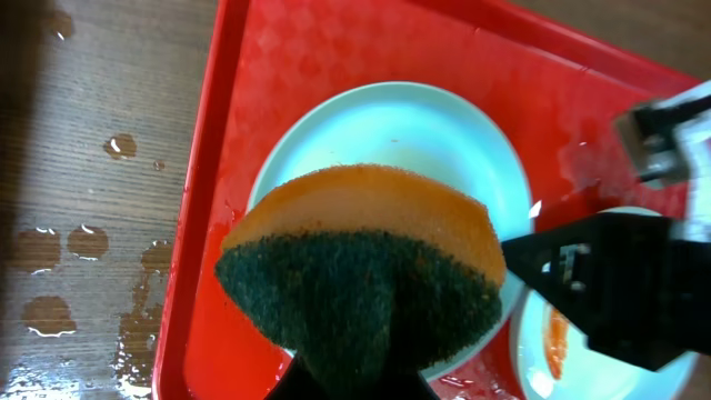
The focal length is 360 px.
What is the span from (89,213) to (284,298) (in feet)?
0.579

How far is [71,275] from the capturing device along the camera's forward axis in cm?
18.9

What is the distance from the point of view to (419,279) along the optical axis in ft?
0.214

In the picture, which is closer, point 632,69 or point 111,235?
point 111,235

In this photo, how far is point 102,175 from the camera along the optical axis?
18.9 centimetres

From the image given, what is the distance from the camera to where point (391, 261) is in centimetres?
6.3

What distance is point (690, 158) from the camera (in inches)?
6.74

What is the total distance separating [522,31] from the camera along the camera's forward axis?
0.806ft

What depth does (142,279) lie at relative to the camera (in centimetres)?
19.8

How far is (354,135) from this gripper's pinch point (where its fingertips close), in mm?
147

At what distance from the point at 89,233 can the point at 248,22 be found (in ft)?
0.470

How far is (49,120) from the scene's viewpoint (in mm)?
181

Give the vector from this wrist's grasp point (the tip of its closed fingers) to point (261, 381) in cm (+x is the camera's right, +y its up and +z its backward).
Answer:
(-5.7, -7.6, -12.3)

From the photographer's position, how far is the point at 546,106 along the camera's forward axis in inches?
10.30

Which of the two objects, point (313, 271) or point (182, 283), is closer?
point (313, 271)

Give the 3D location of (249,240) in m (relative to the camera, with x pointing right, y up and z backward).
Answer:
(-0.021, -0.008, -0.071)

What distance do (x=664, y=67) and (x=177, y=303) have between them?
38.3cm

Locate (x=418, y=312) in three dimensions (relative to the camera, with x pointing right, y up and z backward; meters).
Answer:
(0.012, -0.021, -0.067)

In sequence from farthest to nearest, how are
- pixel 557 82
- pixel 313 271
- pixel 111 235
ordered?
1. pixel 557 82
2. pixel 111 235
3. pixel 313 271

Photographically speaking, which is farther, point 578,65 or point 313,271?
point 578,65

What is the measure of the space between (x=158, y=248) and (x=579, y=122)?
0.986ft

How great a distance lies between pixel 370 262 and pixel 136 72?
19.2 cm

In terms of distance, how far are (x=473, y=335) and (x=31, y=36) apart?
0.780ft

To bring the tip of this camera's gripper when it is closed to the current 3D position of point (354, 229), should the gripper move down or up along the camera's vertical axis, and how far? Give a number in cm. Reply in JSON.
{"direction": "up", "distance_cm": 2.9}

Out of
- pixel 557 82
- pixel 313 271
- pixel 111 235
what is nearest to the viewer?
pixel 313 271

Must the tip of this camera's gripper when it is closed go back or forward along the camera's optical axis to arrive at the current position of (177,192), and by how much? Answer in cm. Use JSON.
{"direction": "forward", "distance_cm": 10.5}

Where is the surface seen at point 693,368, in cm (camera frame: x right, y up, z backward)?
(31.3, -15.5, -33.2)
